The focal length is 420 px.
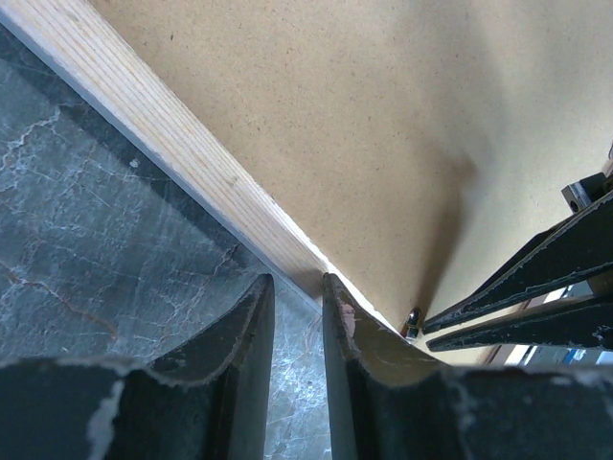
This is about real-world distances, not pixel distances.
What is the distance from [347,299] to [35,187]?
91mm

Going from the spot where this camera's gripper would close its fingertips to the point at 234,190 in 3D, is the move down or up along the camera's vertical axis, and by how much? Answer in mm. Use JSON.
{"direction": "up", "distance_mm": 31}

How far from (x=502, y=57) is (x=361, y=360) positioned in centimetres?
17.5

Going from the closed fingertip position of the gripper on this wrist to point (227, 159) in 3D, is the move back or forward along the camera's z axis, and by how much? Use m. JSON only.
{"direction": "back", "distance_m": 0.030}

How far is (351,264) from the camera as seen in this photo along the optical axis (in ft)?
0.556

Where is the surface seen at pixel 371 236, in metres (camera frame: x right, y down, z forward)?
(0.027, 0.003, 0.171)

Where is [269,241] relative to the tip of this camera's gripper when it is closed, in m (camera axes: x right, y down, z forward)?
(-0.008, -0.015, -0.015)

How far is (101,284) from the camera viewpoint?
127mm

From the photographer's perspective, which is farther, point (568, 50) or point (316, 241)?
point (568, 50)

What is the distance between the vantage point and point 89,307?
127 mm

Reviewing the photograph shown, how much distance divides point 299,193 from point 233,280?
0.133 ft

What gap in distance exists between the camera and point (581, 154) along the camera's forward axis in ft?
0.838

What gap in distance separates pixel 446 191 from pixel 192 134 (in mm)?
125

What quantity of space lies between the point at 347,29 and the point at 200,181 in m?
0.074

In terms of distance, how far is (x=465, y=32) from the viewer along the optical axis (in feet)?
0.568

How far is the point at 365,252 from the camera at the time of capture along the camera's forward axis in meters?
0.172

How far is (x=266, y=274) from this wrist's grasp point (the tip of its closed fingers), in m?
0.012

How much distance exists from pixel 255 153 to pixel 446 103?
9.3 centimetres

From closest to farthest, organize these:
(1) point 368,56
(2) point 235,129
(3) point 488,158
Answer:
(2) point 235,129 → (1) point 368,56 → (3) point 488,158

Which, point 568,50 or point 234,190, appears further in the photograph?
point 568,50

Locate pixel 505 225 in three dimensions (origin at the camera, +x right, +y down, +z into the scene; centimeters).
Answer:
(10.8, -0.2, 22.6)

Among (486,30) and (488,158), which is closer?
(486,30)

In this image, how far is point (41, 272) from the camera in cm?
11.7

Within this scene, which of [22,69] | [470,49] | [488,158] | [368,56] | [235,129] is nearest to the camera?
[22,69]

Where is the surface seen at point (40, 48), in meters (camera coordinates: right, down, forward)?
(-0.059, -0.040, 0.090)

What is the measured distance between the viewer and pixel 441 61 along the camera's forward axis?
0.169 metres

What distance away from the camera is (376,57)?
0.494 ft
